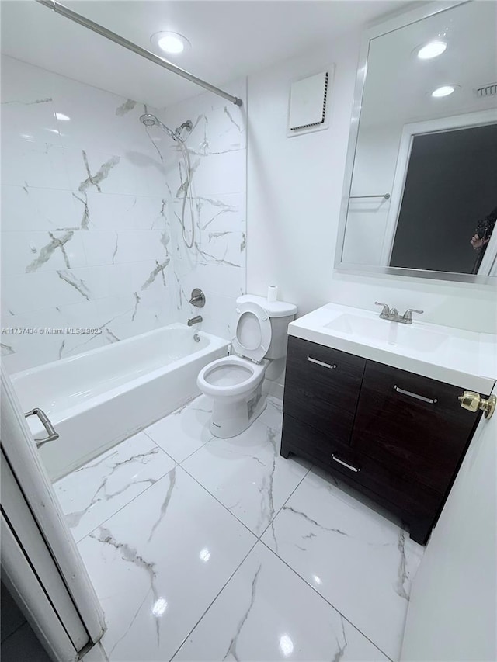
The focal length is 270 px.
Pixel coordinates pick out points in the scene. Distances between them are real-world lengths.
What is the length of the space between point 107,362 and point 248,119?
209 cm

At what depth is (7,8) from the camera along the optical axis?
3.75 feet

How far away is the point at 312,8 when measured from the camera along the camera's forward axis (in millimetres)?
1121

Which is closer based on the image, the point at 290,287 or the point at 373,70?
the point at 373,70

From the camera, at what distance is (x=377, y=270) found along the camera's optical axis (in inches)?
57.7

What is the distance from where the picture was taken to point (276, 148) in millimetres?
1646

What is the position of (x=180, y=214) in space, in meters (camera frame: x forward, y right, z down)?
(2.34, -0.60, -1.02)

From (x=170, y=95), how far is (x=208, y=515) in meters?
2.69

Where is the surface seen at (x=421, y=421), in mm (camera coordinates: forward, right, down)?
(1027, 665, 347)

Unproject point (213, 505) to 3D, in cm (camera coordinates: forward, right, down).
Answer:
(135, -18, 89)

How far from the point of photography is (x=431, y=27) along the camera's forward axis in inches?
43.5

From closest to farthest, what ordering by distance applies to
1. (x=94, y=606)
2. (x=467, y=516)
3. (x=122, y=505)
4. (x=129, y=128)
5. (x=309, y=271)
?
(x=467, y=516), (x=94, y=606), (x=122, y=505), (x=309, y=271), (x=129, y=128)

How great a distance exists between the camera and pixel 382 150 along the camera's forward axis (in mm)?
1339

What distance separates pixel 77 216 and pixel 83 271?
1.26ft

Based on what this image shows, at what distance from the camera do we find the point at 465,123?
3.73ft

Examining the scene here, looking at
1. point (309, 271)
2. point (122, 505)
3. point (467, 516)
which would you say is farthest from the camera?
point (309, 271)

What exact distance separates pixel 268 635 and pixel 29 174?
2630 millimetres

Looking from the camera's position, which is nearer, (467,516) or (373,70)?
(467,516)

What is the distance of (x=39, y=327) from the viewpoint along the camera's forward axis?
1.90 m

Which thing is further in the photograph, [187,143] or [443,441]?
[187,143]

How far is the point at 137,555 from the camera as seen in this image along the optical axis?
3.78ft

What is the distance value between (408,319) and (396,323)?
0.18 feet

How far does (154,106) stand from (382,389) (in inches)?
103
